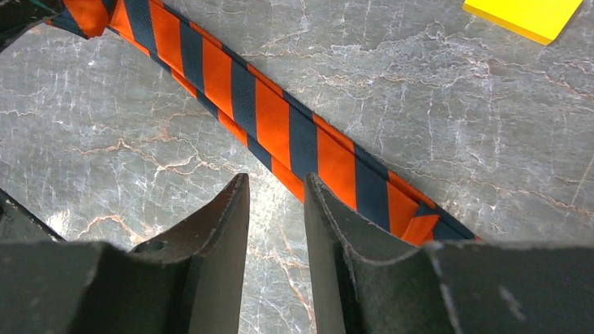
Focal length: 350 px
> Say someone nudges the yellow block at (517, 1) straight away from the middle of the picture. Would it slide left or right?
right
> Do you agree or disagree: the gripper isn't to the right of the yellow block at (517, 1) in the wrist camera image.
agree
